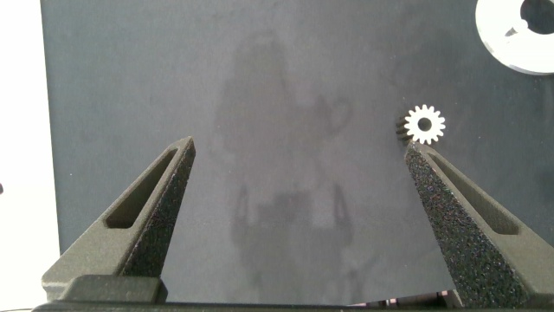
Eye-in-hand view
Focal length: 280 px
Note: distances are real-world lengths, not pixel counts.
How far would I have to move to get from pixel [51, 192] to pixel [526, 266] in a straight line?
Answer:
That's roughly 41.0 cm.
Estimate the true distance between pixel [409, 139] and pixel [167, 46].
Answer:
The distance is about 30.0 cm.
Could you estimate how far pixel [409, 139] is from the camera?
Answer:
The depth is 30.2 cm.
